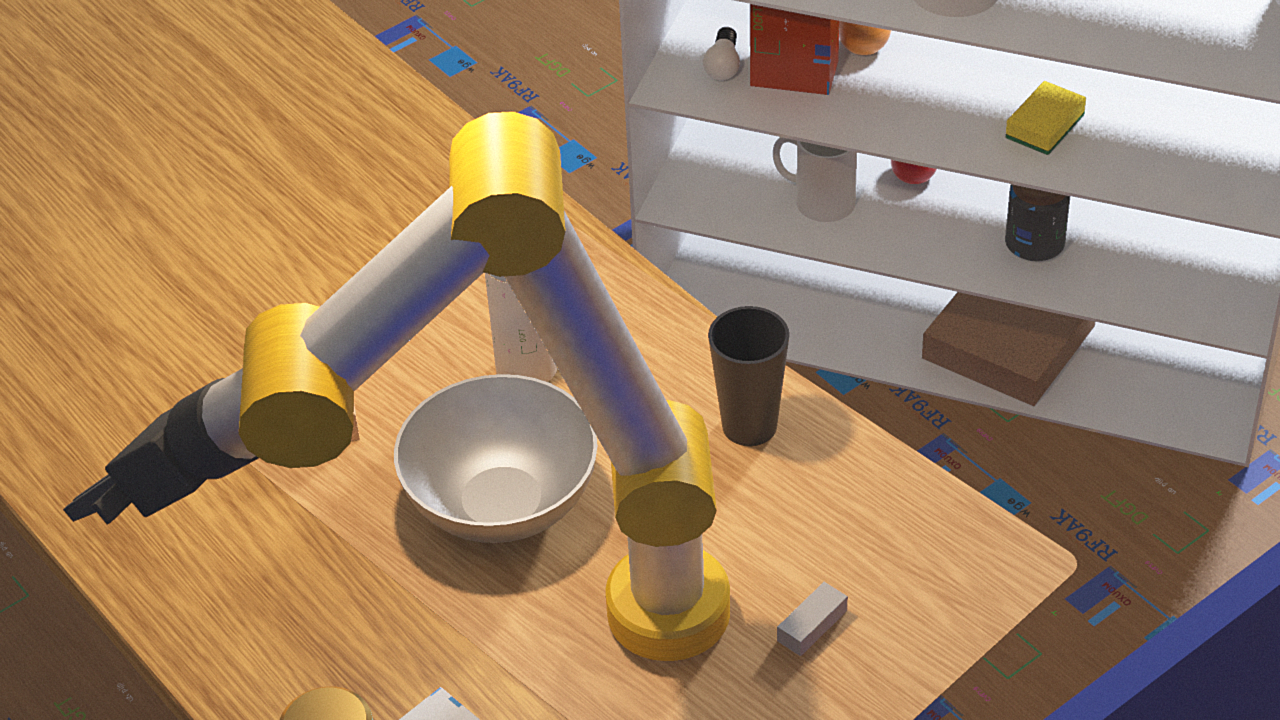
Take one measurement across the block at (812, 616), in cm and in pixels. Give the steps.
Actual size: about 6.2 cm
Edges: (785, 645), (838, 591)
Apparent size = sqrt((838 - 785)^2 + (645 - 591)^2) = 76 px
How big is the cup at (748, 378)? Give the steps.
Actual size: about 11.7 cm
Edges: (748, 306), (748, 445)
Apparent size = 445 - 306 = 139 px
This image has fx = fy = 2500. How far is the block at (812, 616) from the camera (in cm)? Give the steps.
Distance from the camera = focal length * actual size / apparent size = 2500 * 6.2 / 76 = 203.9 cm
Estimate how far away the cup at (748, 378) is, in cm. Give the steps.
Distance from the camera = focal length * actual size / apparent size = 2500 * 11.7 / 139 = 210.4 cm
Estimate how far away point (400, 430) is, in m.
2.01
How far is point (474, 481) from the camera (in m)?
2.04
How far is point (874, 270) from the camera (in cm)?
309.5
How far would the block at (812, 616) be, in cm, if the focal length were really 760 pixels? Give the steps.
Distance from the camera = focal length * actual size / apparent size = 760 * 6.2 / 76 = 62.0 cm
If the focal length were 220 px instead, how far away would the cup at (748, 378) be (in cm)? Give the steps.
Distance from the camera = focal length * actual size / apparent size = 220 * 11.7 / 139 = 18.5 cm
